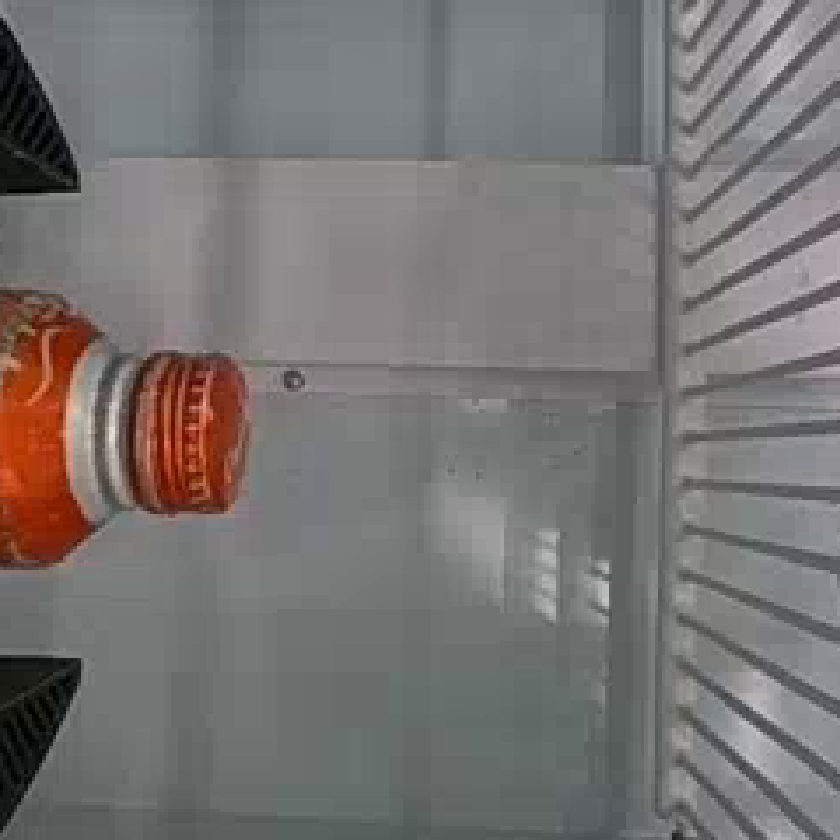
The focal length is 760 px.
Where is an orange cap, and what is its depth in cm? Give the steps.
Location: (190, 435)
Opposite edges: (190, 358), (190, 512)
Size in pixels = 512 - 358 = 154 px
Real size ≈ 3.3 cm
Depth = focal length · real size / size in pixels = 760 · 3.3 / 154 = 16.3 cm
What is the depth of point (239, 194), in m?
0.313
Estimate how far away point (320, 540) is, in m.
0.315
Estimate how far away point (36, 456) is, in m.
0.151
